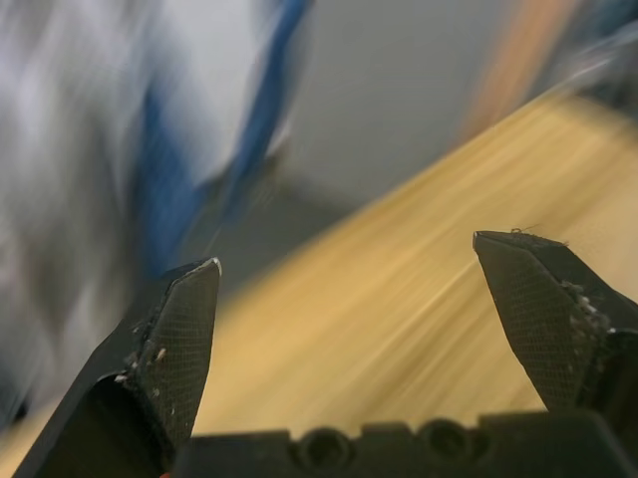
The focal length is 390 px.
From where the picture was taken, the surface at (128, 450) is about 2.4 inches away.
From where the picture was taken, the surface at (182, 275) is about 3.3 inches away.
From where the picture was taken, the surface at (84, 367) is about 2.4 inches away.
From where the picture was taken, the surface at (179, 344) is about 3.0 inches away.
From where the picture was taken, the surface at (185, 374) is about 3.0 inches away.
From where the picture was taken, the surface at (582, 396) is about 2.6 inches away.
